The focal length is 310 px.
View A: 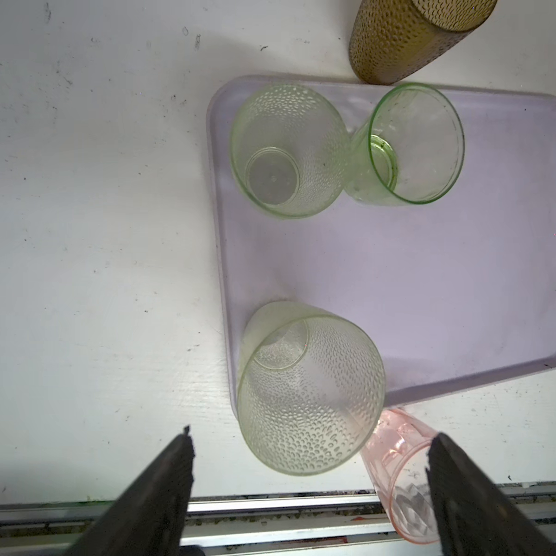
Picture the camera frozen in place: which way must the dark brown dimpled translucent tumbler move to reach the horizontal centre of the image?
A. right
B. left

B.

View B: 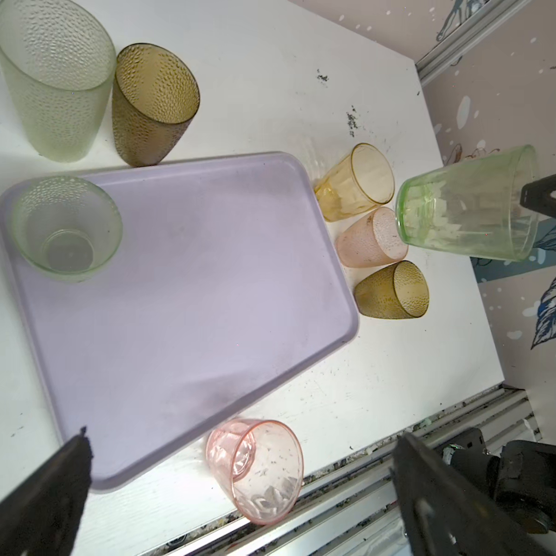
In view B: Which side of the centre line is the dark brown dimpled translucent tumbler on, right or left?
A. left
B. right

A.

